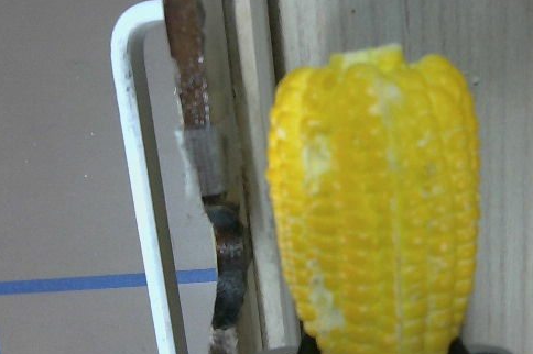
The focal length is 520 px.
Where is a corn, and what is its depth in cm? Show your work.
Pixel: (374, 227)
Opposite edges: (275, 224), (478, 224)
Apparent span = 478 − 275 = 203 px
Actual span ≈ 4.7 cm
Distance = focal length × actual span / apparent span = 520 × 4.7 / 203 = 12.0 cm
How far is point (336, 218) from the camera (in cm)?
11.2
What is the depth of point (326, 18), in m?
0.200
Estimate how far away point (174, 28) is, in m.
0.148
